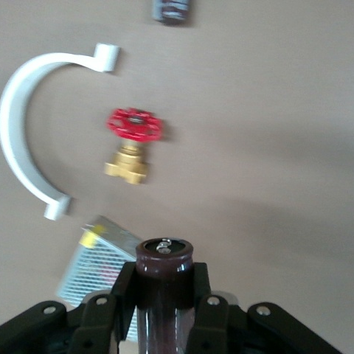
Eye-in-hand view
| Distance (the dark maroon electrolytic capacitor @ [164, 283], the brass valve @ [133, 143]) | 7.0 in. |
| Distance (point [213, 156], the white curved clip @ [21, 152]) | 8.5 in. |
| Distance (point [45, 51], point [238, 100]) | 8.2 in. |
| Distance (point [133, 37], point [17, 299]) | 14.6 in. |
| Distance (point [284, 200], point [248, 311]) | 8.0 in. |
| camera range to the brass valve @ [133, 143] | 11.2 in. |
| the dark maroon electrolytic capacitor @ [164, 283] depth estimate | 5.2 in. |
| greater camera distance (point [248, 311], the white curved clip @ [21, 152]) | The white curved clip @ [21, 152]. |
